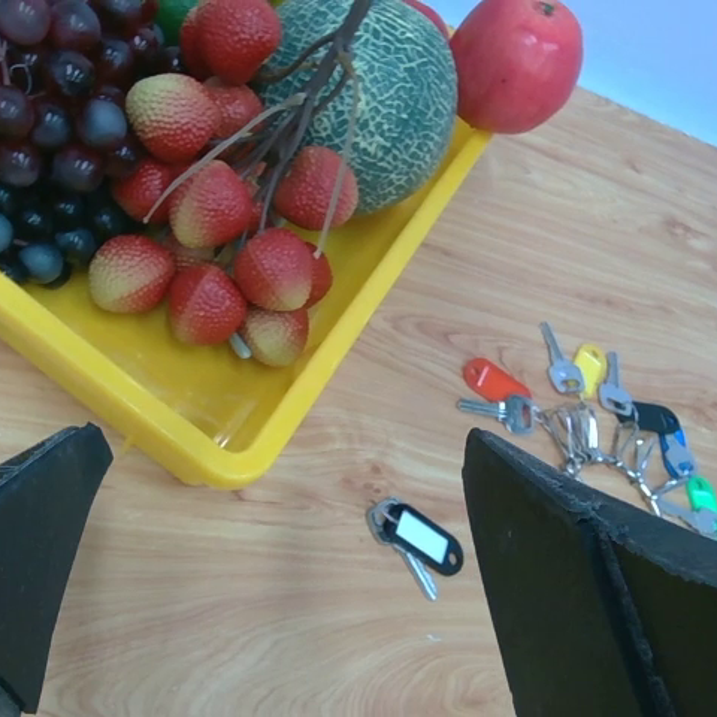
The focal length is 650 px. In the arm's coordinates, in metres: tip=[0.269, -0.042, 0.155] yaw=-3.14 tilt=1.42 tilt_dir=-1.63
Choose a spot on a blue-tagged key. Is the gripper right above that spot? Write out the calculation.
Blue-tagged key: at (677, 456)
Where the gripper would land: (148, 571)
Offset right in the picture ~ 0.344 m
Offset up in the picture ~ 0.103 m
Picture right, in the arm's axes = (cos(yaw), sin(yaw)) = (cos(-3.14), sin(-3.14)) = (-1.000, -0.002)
Picture up, in the arm's axes = (-sin(yaw), cos(yaw)) = (0.002, -1.000)
Move = offset right * picture right + offset up * picture up = 0.344 * (-1.000, -0.002) + 0.103 * (0.002, -1.000) = (-0.344, -0.104) m
Goal = tip + move = (0.269, -0.042) + (-0.344, -0.104) = (-0.075, -0.146) m
Distance to move = sqrt((-0.344)**2 + (-0.104)**2) = 0.359 m
Lined up (within 0.02 m)? 0.359 >= 0.02, so no
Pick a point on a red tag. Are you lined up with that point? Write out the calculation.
Red tag: at (487, 380)
Where the gripper would land: (148, 571)
Offset right in the picture ~ 0.192 m
Offset up in the picture ~ 0.130 m
Picture right, in the arm's axes = (cos(yaw), sin(yaw)) = (cos(-3.14), sin(-3.14)) = (-1.000, -0.002)
Picture up, in the arm's axes = (-sin(yaw), cos(yaw)) = (0.002, -1.000)
Move = offset right * picture right + offset up * picture up = 0.192 * (-1.000, -0.002) + 0.130 * (0.002, -1.000) = (-0.192, -0.130) m
Goal = tip + move = (0.269, -0.042) + (-0.192, -0.130) = (0.077, -0.172) m
Distance to move = sqrt((-0.192)**2 + (-0.130)**2) = 0.232 m
Lined up (within 0.02 m)? 0.232 >= 0.02, so no
